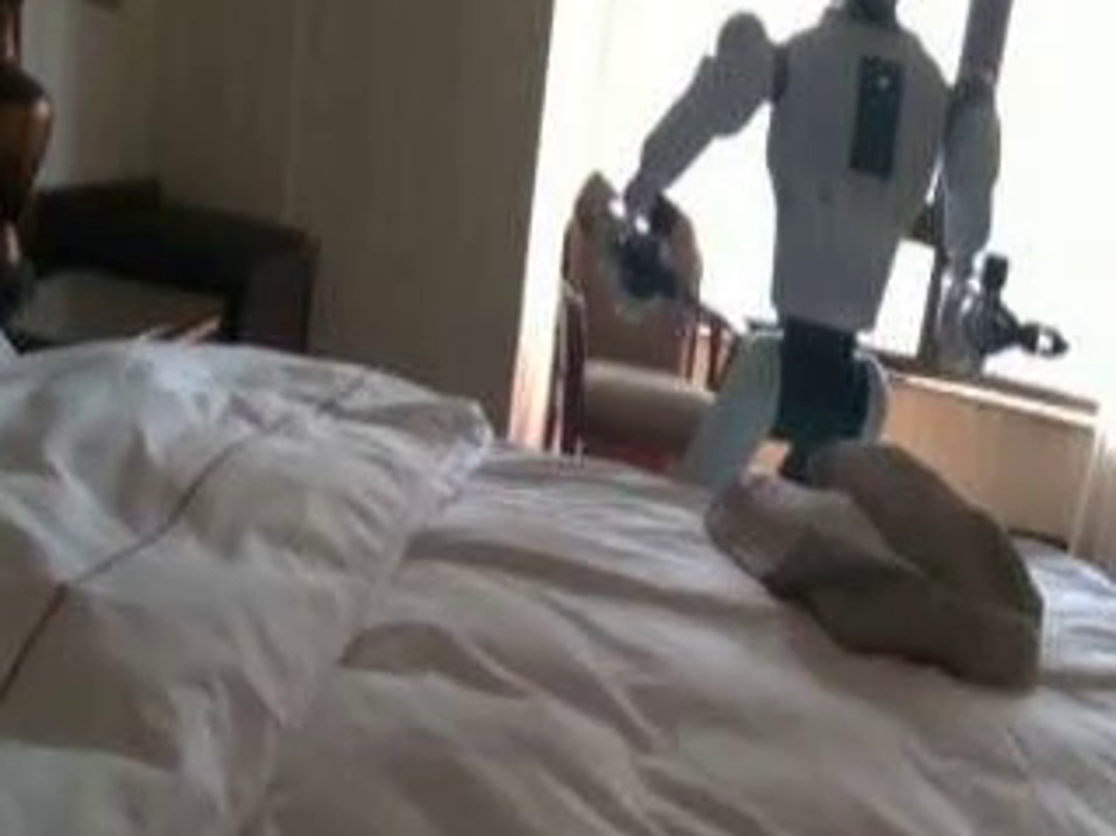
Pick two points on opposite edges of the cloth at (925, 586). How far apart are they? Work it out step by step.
True span ≈ 39.6 cm
Edges: (790, 483), (1034, 670)
Apparent span = √((1034 - 790)² + (670 - 483)²) = 307 px
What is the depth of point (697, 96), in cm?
192.2
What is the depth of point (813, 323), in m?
1.972
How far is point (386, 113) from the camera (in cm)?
336.3
